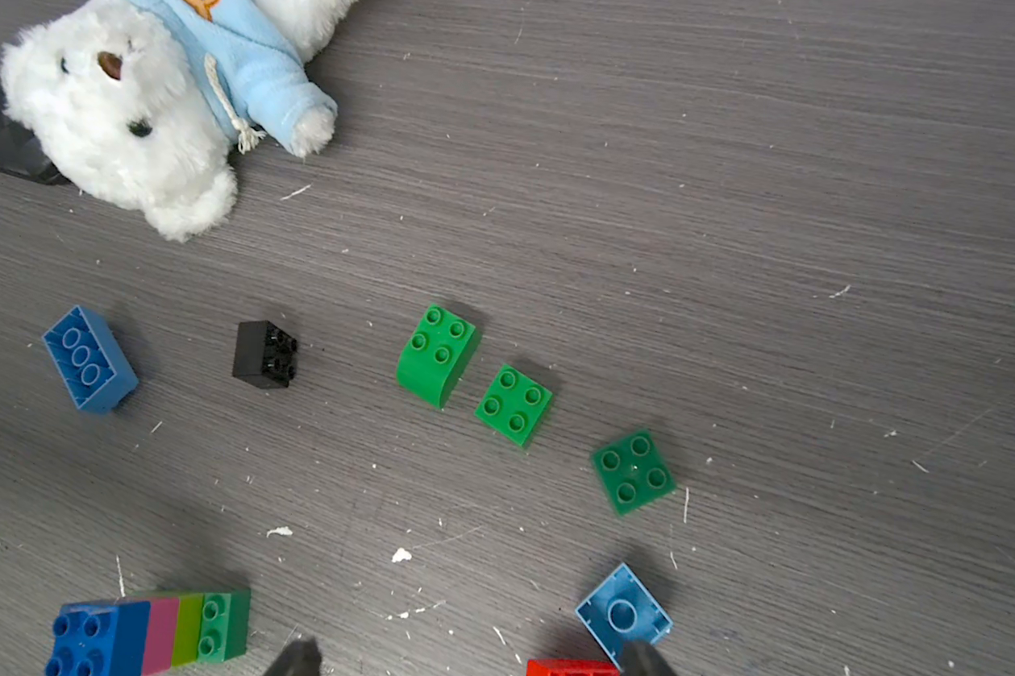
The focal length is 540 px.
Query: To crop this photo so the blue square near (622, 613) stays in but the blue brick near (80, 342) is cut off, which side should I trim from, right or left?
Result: left
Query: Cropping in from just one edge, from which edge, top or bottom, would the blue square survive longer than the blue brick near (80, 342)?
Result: top
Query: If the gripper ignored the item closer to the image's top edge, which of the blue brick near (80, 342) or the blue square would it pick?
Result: the blue square
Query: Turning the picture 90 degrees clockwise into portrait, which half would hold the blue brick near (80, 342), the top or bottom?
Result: top
